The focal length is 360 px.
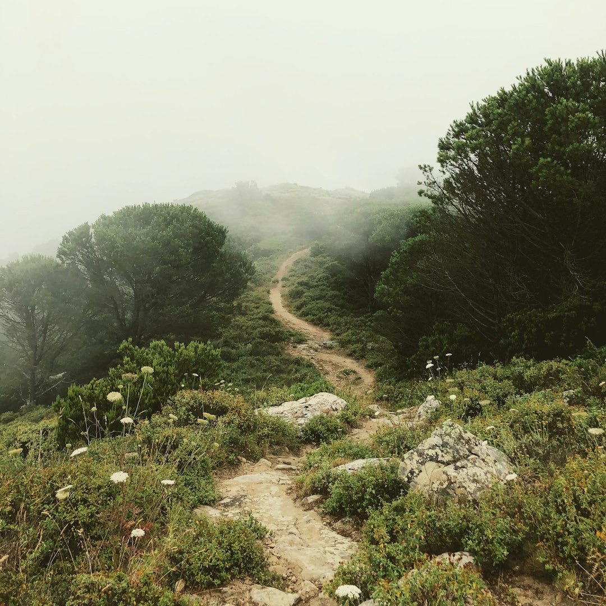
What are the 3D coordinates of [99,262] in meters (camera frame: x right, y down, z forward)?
(-11.22, -2.24, 20.09)

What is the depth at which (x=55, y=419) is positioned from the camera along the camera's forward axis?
11.0 m

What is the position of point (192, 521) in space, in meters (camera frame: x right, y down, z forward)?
(-1.23, 2.44, 4.07)

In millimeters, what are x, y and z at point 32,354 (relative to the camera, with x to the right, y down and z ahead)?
(-14388, 2764, 19406)

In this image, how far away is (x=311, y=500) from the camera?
5516 mm

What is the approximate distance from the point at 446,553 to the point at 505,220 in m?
11.2

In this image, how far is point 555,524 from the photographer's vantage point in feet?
10.3

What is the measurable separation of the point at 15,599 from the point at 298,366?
17199 mm

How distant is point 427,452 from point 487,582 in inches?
73.8

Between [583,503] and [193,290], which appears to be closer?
[583,503]

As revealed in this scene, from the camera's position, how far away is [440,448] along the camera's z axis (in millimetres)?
4898

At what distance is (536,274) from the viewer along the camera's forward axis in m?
12.1

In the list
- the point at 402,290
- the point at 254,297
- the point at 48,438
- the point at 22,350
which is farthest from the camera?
the point at 254,297

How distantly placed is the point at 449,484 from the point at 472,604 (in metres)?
1.64

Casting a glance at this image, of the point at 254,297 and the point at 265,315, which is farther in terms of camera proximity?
the point at 254,297

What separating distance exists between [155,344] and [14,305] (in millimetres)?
13142

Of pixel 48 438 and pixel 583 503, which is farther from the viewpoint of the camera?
pixel 48 438

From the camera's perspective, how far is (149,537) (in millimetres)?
3721

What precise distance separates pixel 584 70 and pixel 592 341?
24.4ft

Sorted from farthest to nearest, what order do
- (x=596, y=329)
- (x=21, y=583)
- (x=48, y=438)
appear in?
(x=596, y=329), (x=48, y=438), (x=21, y=583)

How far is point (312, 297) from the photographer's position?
32750 mm

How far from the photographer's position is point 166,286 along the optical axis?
20.6 m

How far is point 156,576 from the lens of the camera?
3268mm
